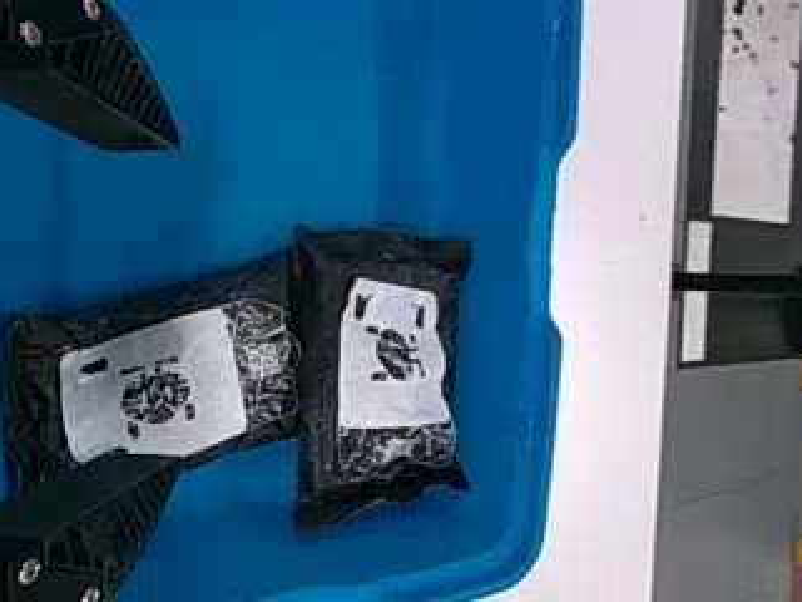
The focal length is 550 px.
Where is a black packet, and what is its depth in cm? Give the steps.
Location: (377, 279)
Edges: (380, 232), (380, 500)
Apparent size = 500 - 232 = 268 px
Real size ~ 12.3 cm
Distance from the camera = focal length * real size / apparent size = 550 * 12.3 / 268 = 25.2 cm
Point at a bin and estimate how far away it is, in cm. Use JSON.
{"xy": [374, 114], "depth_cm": 27.9}
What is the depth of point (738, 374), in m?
1.706
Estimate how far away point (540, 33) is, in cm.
24.6
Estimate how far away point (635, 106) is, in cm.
36.6
